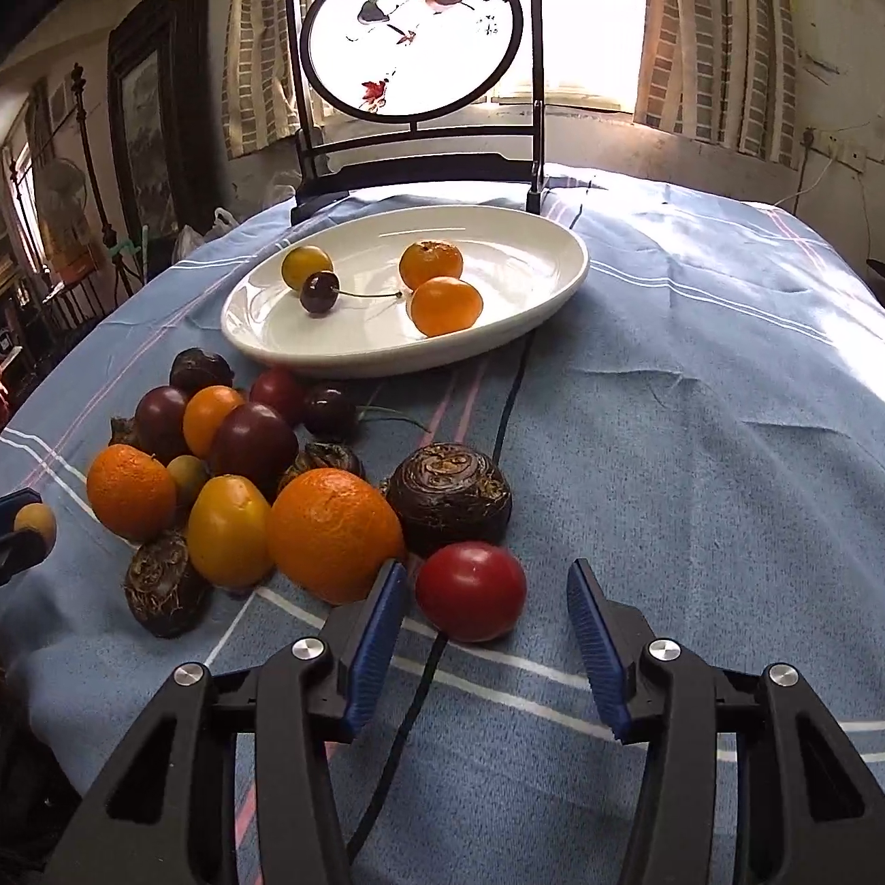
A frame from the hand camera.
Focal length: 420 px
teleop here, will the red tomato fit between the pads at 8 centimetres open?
Yes
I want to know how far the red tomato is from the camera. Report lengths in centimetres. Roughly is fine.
About 11 centimetres.
